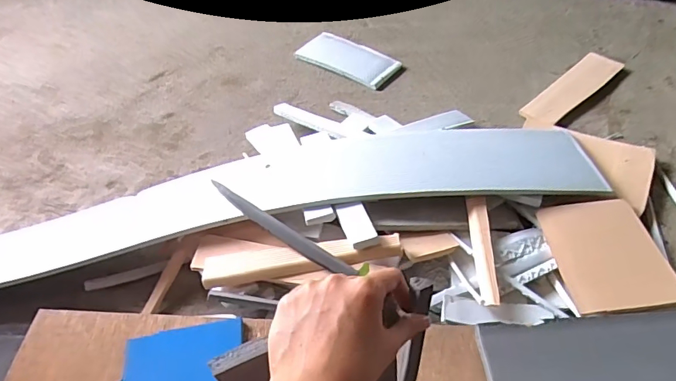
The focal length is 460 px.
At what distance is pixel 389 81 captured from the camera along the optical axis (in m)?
1.047

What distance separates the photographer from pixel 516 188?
76.4 centimetres

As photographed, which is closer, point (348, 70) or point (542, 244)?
point (542, 244)

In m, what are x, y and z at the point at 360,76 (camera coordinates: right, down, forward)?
(0.053, -0.266, 1.071)

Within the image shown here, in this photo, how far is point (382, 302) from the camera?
0.987 ft

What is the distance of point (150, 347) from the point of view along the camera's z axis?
583 millimetres

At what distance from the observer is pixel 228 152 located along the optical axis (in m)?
0.941

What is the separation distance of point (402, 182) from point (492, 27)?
2.289 feet

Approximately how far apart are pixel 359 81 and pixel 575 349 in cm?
72.2

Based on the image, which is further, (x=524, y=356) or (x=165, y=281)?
(x=165, y=281)

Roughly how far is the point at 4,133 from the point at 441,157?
949mm

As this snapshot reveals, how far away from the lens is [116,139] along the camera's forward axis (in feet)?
3.269

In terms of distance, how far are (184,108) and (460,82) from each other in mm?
632

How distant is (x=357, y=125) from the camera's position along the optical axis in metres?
0.905

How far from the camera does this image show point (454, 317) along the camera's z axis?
62.1 centimetres

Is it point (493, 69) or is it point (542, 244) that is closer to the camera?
point (542, 244)

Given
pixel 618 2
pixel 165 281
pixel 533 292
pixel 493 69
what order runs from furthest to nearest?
pixel 618 2, pixel 493 69, pixel 165 281, pixel 533 292

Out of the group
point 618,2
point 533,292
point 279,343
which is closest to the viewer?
point 279,343

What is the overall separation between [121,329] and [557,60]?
105.4cm

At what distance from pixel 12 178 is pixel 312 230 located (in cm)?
67.2

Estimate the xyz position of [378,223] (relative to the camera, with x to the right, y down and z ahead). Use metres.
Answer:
(0.062, 0.050, 0.711)

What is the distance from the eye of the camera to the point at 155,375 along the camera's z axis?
56.3 cm

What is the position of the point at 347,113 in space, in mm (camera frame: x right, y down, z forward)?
(20, -162, 964)
